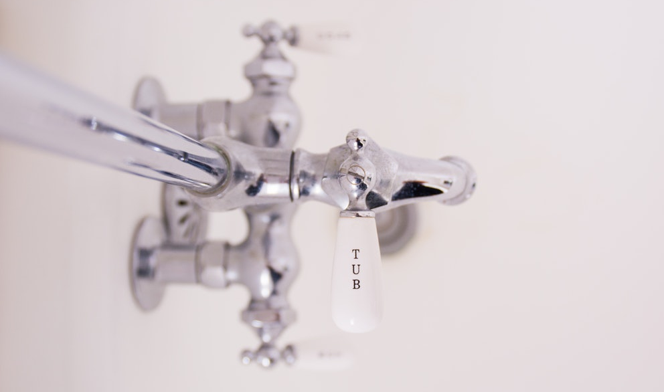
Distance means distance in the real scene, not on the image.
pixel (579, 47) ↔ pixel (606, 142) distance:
59 millimeters
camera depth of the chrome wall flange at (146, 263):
457 millimeters
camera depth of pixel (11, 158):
369 millimeters
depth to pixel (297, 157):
385 millimeters
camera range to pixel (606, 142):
479 millimeters
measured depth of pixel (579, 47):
485 millimeters
